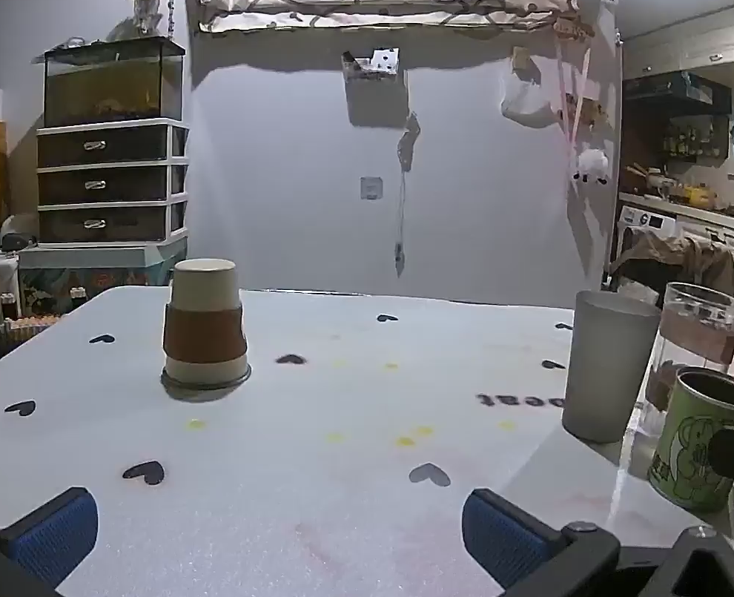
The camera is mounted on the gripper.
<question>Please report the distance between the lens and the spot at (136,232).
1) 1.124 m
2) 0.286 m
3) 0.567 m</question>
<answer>1) 1.124 m</answer>
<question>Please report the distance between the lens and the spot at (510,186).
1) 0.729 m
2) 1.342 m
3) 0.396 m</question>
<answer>2) 1.342 m</answer>
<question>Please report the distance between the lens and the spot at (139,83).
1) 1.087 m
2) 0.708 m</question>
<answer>1) 1.087 m</answer>
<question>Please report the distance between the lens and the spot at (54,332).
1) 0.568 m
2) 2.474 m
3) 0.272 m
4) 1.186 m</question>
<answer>1) 0.568 m</answer>
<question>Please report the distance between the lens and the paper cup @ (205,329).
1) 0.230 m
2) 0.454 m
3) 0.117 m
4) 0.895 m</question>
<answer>2) 0.454 m</answer>
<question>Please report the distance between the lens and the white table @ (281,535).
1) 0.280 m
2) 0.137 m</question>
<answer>1) 0.280 m</answer>
